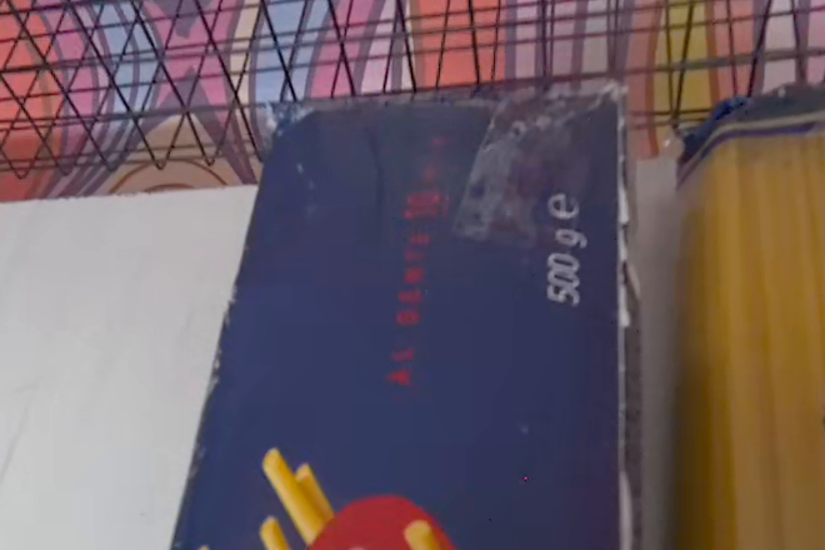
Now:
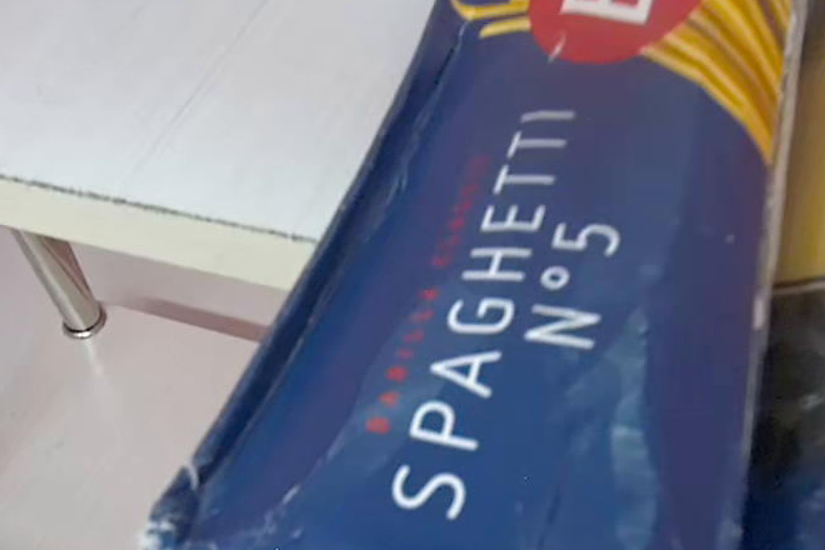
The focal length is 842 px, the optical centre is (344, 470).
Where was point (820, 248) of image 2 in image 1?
out of view
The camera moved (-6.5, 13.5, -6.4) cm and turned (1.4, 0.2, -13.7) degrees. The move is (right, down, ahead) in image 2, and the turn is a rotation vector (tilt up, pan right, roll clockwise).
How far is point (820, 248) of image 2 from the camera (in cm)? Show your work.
Match in image 1: out of view, so can't triangulate
Depth by eye ≈ 13.8 cm
